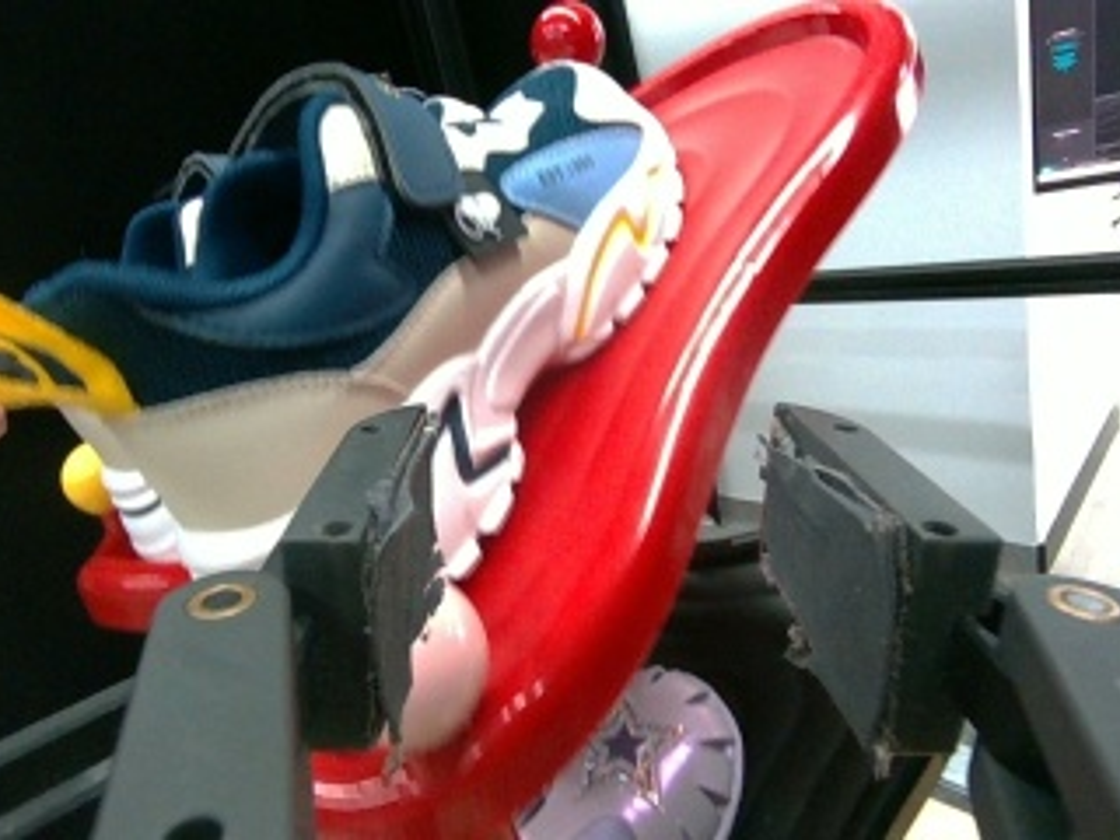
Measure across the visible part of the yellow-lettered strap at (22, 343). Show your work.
Actual size: about 2.1 cm
Edge pixels: (19, 407), (24, 306)
Size in the image = sqrt((24 - 19)^2 + (407 - 306)^2) = 101 px
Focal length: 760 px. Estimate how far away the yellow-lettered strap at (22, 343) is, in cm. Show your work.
Depth = focal length * actual size / size in the image = 760 * 2.1 / 101 = 15.8 cm
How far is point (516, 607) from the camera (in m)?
0.169
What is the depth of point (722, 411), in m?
0.179
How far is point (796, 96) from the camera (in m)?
0.247
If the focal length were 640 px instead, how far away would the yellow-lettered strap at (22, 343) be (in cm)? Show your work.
Depth = focal length * actual size / size in the image = 640 * 2.1 / 101 = 13.3 cm
